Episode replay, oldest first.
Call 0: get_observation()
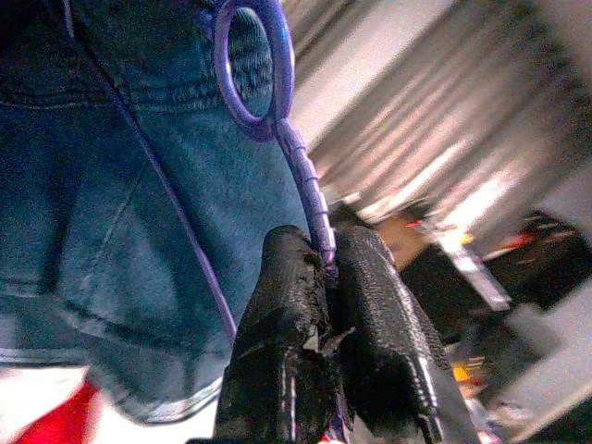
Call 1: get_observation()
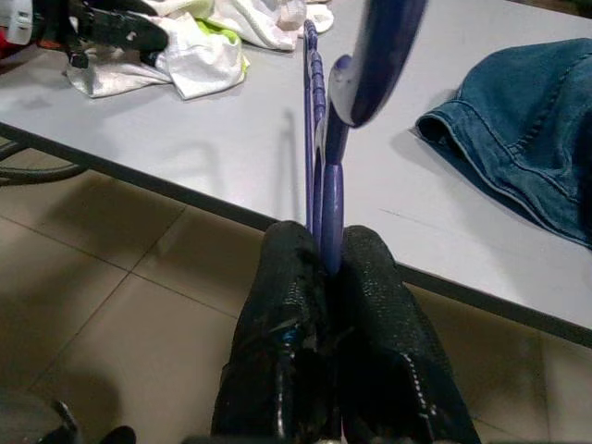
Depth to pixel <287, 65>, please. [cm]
The depth is 38.2 centimeters.
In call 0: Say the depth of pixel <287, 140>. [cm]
8.8 centimeters.
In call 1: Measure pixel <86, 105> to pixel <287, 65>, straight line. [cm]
Roughly 19.3 centimeters in a straight line.
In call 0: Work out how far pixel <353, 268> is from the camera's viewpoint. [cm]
Maybe 7.2 centimeters.
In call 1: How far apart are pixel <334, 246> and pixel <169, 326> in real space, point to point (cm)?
About 87.6 centimeters apart.
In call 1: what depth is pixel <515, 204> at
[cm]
Around 27.1 centimeters.
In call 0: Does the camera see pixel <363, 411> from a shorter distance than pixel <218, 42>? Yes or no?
Yes.
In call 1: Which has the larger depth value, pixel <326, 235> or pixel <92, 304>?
Pixel <92, 304> is more distant.
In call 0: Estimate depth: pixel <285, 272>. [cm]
It's about 6.9 centimeters away.
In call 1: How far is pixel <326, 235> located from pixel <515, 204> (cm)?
~25.1 centimeters
